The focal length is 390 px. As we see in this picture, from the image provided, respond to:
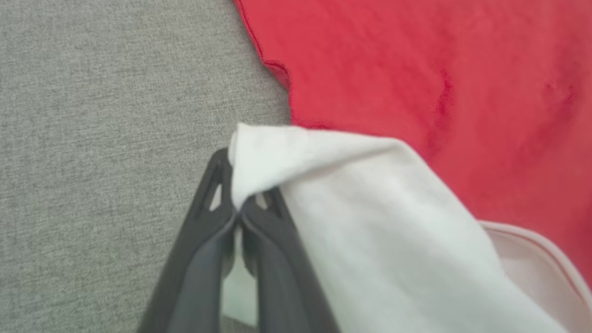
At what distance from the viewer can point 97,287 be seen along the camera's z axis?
4.96 inches

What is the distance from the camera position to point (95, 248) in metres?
0.131

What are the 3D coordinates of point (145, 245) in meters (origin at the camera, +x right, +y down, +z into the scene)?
(-0.054, 0.029, 0.137)

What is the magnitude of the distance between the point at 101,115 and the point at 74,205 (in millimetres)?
42

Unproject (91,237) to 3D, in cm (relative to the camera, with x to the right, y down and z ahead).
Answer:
(-7.3, 2.6, 13.2)

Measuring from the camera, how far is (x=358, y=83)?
19.7cm

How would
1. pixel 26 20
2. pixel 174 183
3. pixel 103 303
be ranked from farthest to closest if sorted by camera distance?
pixel 26 20, pixel 174 183, pixel 103 303

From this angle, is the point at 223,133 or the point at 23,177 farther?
the point at 223,133

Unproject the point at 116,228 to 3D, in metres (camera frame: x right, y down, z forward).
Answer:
(-0.065, 0.023, 0.136)

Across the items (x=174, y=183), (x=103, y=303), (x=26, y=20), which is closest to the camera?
(x=103, y=303)

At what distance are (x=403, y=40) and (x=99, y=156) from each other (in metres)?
0.167

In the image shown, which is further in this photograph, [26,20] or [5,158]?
[26,20]

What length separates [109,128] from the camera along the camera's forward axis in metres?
0.153

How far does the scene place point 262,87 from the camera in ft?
0.614

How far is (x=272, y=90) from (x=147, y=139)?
66 mm

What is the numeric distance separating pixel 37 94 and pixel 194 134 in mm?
72

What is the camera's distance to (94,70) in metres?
0.167

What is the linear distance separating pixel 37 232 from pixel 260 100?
10.8 centimetres

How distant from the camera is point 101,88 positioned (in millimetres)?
163

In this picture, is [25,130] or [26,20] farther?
[26,20]

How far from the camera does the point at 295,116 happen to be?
0.174 metres

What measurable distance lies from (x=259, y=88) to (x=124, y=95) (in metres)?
0.064

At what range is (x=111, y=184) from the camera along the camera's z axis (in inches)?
5.62
